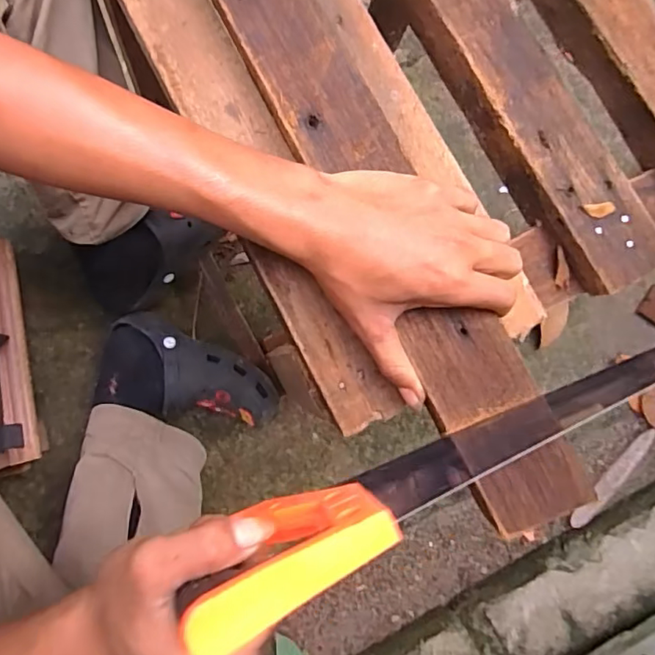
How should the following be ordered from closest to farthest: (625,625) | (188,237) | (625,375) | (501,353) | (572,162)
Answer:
(501,353) → (572,162) → (188,237) → (625,625) → (625,375)

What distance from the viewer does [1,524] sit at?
1.478 feet

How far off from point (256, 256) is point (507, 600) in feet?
2.04

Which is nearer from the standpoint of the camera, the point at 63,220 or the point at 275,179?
the point at 275,179

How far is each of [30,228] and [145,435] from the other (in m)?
0.38

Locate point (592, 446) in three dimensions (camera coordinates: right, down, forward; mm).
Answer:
(380, 165, 888)

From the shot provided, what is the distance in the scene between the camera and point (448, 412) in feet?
1.13

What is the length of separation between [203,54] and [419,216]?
0.20 meters

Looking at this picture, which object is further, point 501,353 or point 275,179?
point 501,353

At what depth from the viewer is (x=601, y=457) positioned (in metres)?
0.88

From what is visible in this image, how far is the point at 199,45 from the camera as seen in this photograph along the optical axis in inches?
14.09

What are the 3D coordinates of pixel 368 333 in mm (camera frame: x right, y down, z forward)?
(22, 1, 328)

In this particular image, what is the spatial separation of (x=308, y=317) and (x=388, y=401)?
75 mm

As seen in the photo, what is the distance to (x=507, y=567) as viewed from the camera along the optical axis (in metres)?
0.83

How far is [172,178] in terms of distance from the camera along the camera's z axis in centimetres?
27.8

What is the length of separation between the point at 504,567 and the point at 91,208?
731 mm

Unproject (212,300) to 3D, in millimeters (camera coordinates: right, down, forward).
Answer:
(-176, -43, 778)

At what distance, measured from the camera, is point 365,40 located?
0.38 m

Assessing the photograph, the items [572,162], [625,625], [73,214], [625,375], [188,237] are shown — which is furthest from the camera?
[625,375]

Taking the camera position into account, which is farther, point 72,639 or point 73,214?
point 73,214

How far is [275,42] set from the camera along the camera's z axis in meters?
0.33

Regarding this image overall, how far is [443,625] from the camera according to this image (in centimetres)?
77.4

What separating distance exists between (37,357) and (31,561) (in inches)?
13.96
